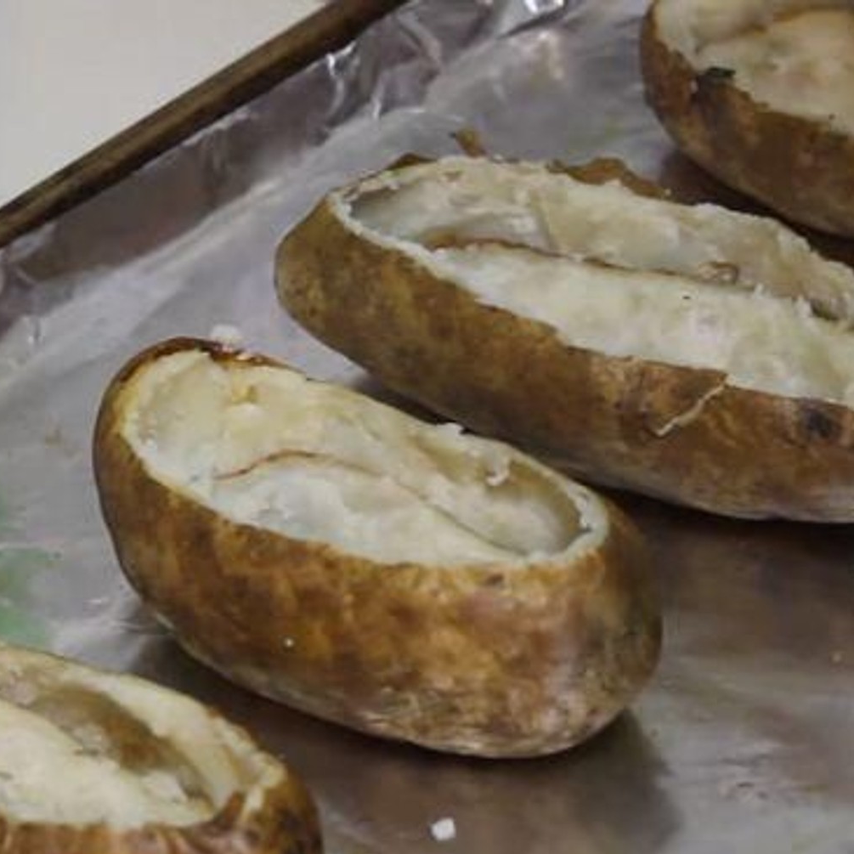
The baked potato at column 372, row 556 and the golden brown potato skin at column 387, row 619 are 1.3 centimetres apart.
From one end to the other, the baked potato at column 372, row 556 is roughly 11.1 centimetres.
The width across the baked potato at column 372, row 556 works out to 5.7 centimetres.
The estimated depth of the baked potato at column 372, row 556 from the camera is 70.3 centimetres.
